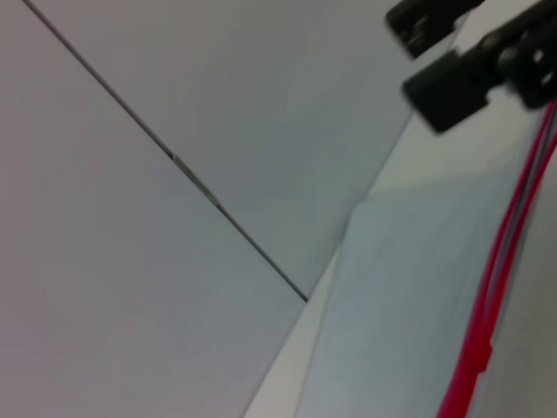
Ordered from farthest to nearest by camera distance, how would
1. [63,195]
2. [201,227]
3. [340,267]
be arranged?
[340,267] > [201,227] > [63,195]

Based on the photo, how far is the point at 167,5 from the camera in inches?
14.13

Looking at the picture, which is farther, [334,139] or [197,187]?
[334,139]

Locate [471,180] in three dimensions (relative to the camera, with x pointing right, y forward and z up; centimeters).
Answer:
(15.1, 45.1, 2.2)

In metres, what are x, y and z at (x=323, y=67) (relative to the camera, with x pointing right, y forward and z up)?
(0.036, 0.464, 0.114)

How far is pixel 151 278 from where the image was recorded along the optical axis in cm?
36.4

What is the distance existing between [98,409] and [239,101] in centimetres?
22.0

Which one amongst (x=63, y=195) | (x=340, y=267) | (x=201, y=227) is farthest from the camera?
(x=340, y=267)

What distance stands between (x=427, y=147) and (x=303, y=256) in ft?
0.509

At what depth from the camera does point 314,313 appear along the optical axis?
1.475 ft

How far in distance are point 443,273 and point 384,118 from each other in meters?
0.179

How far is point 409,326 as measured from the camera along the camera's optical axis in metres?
0.390

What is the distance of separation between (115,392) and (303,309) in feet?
0.543

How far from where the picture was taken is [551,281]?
35.3 cm

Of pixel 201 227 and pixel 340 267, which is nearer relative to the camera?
pixel 201 227

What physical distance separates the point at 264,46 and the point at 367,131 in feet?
0.447

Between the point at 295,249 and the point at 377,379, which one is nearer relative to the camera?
the point at 377,379

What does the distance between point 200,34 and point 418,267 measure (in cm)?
22.3

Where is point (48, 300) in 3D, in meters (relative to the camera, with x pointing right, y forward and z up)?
(-0.126, 0.318, -0.051)

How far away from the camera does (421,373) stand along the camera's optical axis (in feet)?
1.187

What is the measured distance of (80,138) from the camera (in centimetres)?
32.7

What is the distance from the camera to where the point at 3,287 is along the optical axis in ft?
0.986

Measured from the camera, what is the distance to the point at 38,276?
31.3 cm
